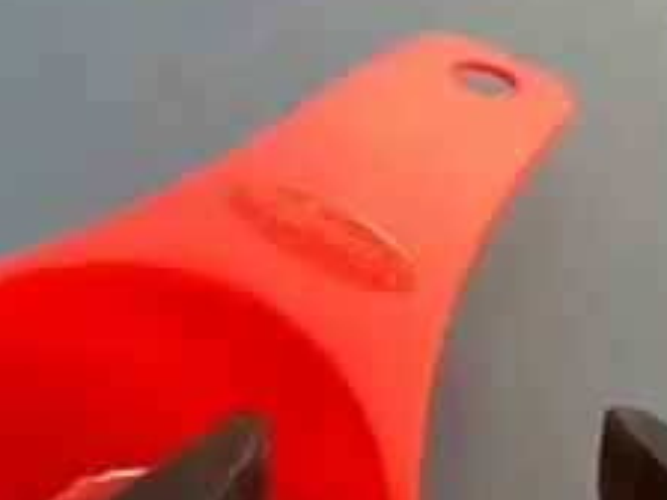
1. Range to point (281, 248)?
~0.129m
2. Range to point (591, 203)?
~0.184m
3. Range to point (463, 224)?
~0.137m
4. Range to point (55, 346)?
~0.133m
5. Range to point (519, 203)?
~0.184m
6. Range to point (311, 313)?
~0.123m
